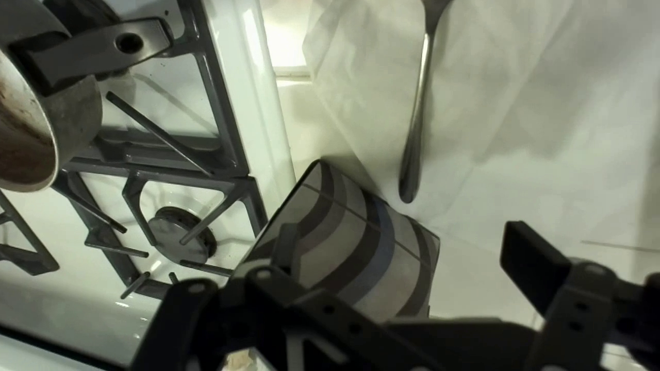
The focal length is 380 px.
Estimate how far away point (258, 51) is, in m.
0.256
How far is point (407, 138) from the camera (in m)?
0.248
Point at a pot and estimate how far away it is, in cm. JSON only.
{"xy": [78, 116], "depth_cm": 27.5}
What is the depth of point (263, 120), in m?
0.289
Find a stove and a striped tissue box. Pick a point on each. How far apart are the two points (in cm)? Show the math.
Stove: at (250, 77), depth ~ 27.1 cm
Striped tissue box: at (356, 247), depth ~ 24.2 cm
Gap in the image plane ~ 13.9 cm
Depth gap = 27.1 - 24.2 = 2.9 cm
Total distance = sqrt(gap in the image plane**2 + depth gap**2) = sqrt(13.9**2 + 2.9**2) = 14.2 cm
